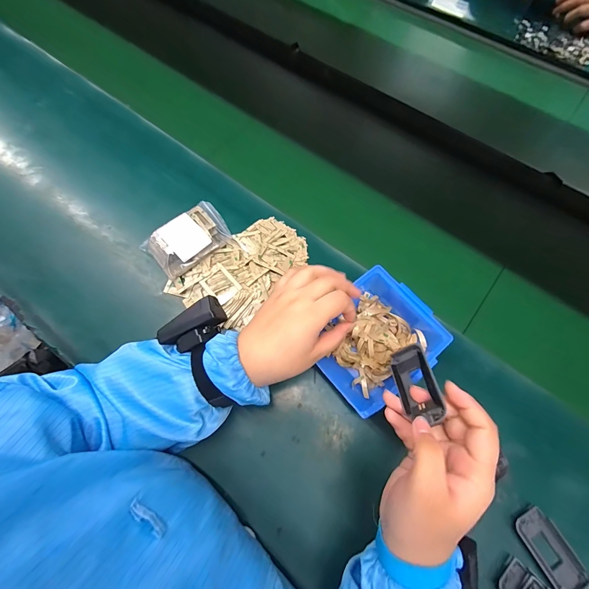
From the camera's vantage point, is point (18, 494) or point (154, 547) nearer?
point (18, 494)

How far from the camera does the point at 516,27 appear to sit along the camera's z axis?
675 millimetres

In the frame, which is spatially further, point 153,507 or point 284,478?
point 284,478

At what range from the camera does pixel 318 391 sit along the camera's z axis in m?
0.38

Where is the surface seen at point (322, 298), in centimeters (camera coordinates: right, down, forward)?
(2.8, 0.4, 30.1)

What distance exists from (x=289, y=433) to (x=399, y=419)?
0.454 ft

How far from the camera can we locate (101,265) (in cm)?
44.4

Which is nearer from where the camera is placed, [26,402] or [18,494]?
[18,494]

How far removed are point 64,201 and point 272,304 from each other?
1.374ft

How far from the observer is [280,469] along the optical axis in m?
0.35

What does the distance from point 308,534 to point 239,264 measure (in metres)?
0.33

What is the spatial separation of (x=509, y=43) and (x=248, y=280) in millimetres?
774

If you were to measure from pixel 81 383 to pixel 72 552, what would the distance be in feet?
0.52

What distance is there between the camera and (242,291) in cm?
41.4

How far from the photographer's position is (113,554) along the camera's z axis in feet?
0.67

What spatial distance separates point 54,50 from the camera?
1.05m

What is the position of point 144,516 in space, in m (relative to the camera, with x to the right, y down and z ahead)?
(-0.115, 0.170, 0.233)

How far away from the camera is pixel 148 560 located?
215mm

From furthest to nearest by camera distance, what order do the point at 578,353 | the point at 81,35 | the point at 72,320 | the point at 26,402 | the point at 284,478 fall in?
the point at 81,35 > the point at 578,353 > the point at 72,320 > the point at 284,478 > the point at 26,402

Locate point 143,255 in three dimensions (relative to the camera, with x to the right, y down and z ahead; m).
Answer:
(-0.223, -0.058, 0.451)

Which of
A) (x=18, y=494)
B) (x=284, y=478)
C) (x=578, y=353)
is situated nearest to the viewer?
(x=18, y=494)

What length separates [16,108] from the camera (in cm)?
56.3

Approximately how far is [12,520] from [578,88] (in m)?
0.99
